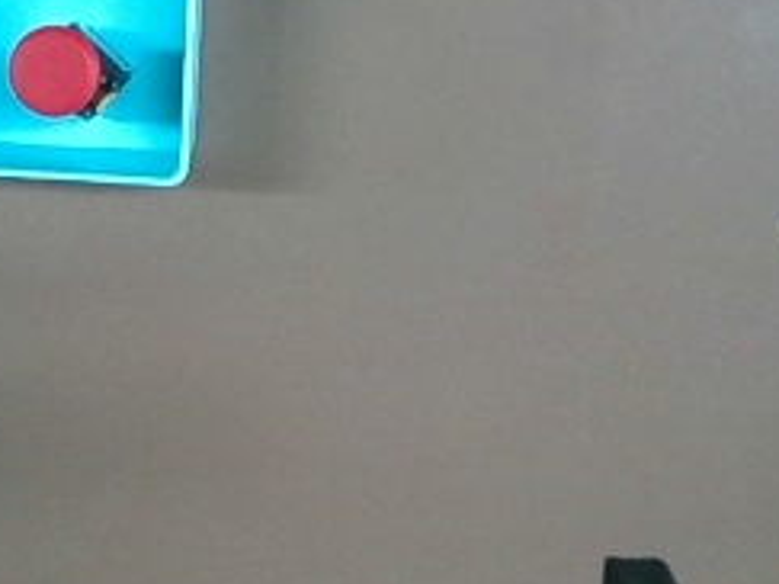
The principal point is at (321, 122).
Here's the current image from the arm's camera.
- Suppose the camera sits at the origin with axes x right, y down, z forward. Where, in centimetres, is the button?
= (-11.1, -2.0, 51.3)
